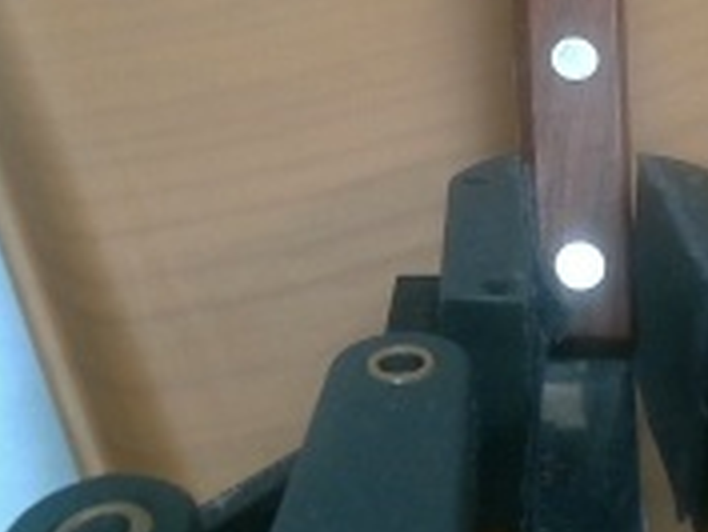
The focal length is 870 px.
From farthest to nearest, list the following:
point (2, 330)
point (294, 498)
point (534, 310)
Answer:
1. point (2, 330)
2. point (534, 310)
3. point (294, 498)

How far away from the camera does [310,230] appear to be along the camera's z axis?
122 mm

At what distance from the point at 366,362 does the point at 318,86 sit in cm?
6.3

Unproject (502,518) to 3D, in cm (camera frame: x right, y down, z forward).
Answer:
(1.4, 2.4, 8.2)

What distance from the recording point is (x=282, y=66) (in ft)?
0.423

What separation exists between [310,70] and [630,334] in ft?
0.206

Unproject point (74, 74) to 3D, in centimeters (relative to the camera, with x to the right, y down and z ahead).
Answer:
(-3.9, -2.7, 12.8)

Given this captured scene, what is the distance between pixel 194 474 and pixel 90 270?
0.098ft

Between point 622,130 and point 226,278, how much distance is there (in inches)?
2.18

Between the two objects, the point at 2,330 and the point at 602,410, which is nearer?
the point at 602,410

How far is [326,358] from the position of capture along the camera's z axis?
0.117m

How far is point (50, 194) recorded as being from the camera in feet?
0.401

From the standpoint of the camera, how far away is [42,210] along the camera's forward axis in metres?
0.121

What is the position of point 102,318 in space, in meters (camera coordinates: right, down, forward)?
(-0.031, 0.006, 0.117)

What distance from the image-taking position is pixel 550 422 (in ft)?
0.303

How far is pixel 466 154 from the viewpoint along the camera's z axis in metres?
0.126

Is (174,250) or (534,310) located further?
(174,250)

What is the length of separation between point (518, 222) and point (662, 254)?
1.5cm

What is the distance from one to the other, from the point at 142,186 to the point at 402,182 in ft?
0.116

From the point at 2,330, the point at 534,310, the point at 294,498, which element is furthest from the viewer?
the point at 2,330

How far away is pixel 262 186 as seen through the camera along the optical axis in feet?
0.405

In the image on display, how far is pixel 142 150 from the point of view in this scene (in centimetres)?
12.5

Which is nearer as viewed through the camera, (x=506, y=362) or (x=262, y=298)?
(x=506, y=362)
